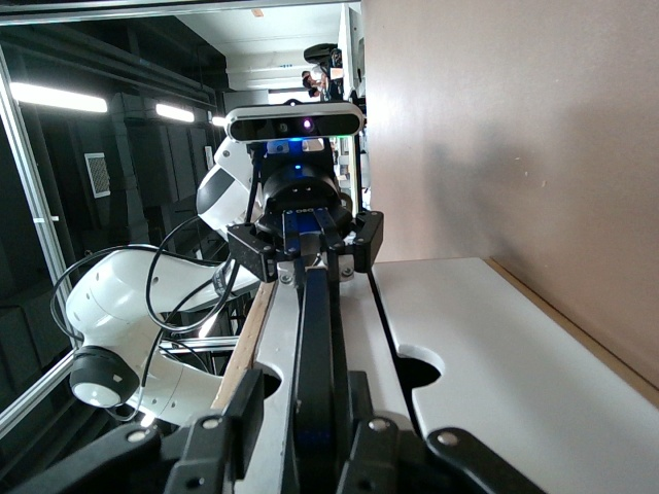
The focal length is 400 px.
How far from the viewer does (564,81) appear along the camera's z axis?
238 millimetres

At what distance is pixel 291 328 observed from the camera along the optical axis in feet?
0.820

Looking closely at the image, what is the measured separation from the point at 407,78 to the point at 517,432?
654 millimetres

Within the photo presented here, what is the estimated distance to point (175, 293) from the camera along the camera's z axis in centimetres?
54.2

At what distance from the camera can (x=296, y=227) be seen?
307 mm

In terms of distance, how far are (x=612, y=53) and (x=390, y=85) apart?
0.701 meters

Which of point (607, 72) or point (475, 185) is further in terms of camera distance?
point (475, 185)

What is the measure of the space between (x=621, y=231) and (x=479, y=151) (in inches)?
7.95

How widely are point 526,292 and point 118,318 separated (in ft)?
1.720

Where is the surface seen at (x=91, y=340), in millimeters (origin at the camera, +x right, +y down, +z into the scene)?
(-350, 133, 574)

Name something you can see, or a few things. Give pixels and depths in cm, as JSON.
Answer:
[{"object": "bar", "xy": [314, 329], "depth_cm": 17.9}]

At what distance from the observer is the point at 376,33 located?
1.006 metres

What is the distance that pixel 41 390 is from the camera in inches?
51.56

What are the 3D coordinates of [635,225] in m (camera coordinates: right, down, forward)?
(0.146, -0.011, 0.190)

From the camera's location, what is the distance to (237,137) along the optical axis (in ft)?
1.100

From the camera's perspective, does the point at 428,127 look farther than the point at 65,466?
Yes

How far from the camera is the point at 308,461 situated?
0.127m
